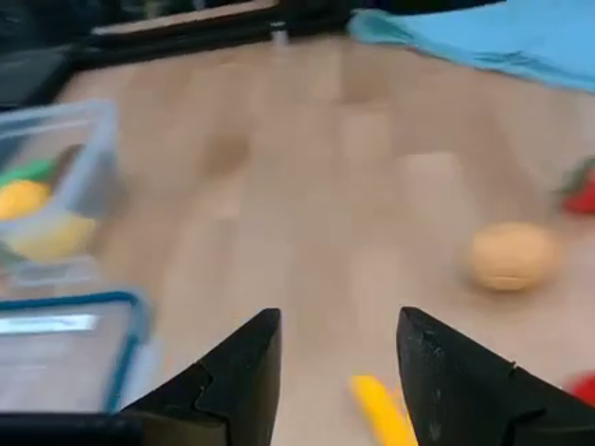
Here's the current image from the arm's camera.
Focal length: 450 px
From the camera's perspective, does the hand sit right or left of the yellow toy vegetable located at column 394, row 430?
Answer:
left
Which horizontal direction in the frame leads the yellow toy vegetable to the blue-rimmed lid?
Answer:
left
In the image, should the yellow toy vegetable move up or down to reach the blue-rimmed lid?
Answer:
up
